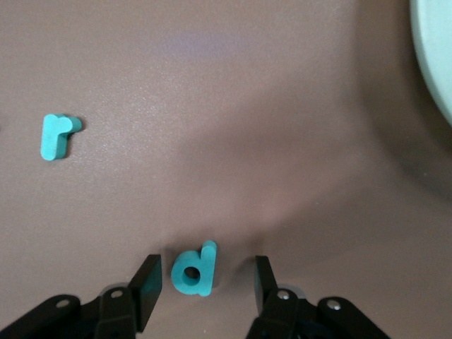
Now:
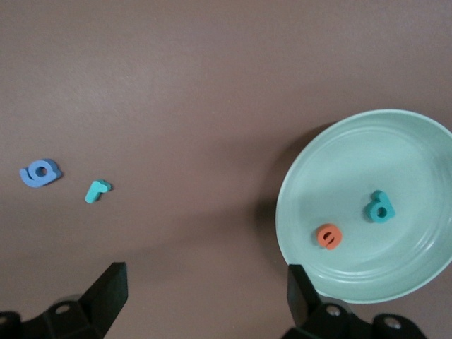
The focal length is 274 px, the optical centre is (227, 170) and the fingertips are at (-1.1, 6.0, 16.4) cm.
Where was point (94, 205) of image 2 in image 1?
[62, 166]
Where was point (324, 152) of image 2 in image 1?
out of view
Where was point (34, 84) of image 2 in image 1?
out of view
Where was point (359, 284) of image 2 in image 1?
out of view
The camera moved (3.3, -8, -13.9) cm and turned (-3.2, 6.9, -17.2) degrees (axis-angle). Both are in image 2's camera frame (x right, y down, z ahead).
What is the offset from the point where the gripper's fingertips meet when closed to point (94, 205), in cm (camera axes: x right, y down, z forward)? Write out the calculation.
In image 1: (62, 166)
Lens distortion: small
With the camera's turn undone = (62, 166) rotated by (3.2, -6.9, 17.2) degrees = (24, 91)
Disparity in y = 91 - 205 = -114 px
Pixels from centre = 91 - 170 = -79 px
Depth = (focal length · move down - pixels from centre · move ahead) / disparity = (274 · (-8) - (-79) · (-13.9)) / (-114) = (-2192 - 1098.1) / (-114) = -3290.1 / (-114) = 28.9 cm
Right of the camera ≈ -14.2 cm
Down from the camera ≈ 3.7 cm
Offset = (right, down, depth) - fingertips = (-14.2, 3.7, 28.9) - (-1.1, 6.0, 16.4) = (-13.1, -2.3, 12.5) cm
Would the fingertips close on that exact spot? no
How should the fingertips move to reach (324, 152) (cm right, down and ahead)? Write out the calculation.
In image 1: out of view, so can't triangulate
Estimated depth ≈ 26.8 cm
Right of the camera = (x - centre x) · depth / focal length = (324 - 227) · 26.8 / 274 = 9.5 cm
Down from the camera = (y - centre y) · depth / focal length = (152 - 170) · 26.8 / 274 = -1.8 cm
Offset = (right, down, depth) - fingertips = (9.5, -1.8, 26.8) - (-1.1, 6.0, 16.4) = (10.6, -7.8, 10.4) cm
Would the fingertips close on that exact spot? no
